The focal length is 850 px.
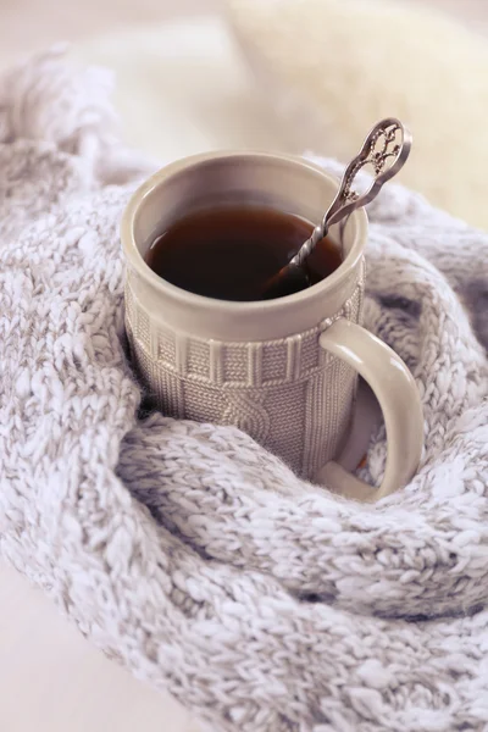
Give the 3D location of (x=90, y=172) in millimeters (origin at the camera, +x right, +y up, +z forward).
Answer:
(-128, 162, 711)

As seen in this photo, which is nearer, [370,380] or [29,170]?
[370,380]

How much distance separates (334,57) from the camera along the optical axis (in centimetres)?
82

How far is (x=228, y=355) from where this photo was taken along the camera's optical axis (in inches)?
16.3

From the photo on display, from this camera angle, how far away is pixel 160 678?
406mm

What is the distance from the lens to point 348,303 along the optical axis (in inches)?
16.9

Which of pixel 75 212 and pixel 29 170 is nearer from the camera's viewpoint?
pixel 75 212

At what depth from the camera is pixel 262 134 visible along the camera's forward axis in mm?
846

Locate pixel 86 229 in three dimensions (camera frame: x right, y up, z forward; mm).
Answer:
(-99, 85, 531)

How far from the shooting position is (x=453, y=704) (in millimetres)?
406

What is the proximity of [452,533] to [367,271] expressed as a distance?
0.65ft

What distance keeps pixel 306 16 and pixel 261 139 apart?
0.44 feet

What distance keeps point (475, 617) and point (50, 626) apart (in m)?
0.24

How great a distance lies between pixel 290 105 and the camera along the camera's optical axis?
82 centimetres

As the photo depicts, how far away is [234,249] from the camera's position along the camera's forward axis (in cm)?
49

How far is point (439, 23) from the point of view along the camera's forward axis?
0.88 m

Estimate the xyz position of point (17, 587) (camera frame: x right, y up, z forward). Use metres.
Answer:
(-0.14, -0.14, 0.52)

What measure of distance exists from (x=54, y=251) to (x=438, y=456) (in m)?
0.26

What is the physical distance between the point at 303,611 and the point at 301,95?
1.82 ft

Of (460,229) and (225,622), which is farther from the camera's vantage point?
(460,229)

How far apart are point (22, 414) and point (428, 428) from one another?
0.24 metres

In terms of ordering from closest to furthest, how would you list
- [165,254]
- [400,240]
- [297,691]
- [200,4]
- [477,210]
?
1. [297,691]
2. [165,254]
3. [400,240]
4. [477,210]
5. [200,4]

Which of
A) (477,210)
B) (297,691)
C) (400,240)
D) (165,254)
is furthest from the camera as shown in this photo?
(477,210)
